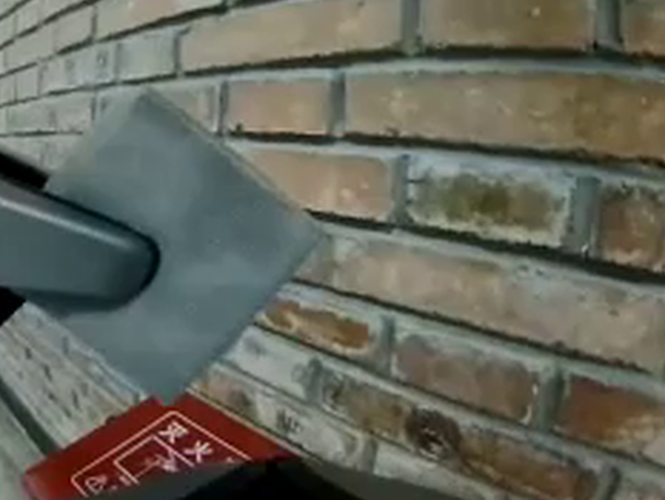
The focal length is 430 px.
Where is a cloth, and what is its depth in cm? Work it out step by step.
Pixel: (178, 235)
Edges: (60, 163), (247, 326)
Apparent span = sqrt((247 - 60)^2 + (326 - 163)^2) = 248 px
Physical span ≈ 9.5 cm
Distance from the camera = focal length * physical span / apparent span = 430 * 9.5 / 248 = 16.5 cm
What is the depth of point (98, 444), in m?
0.39
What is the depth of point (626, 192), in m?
0.20
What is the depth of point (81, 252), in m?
0.14
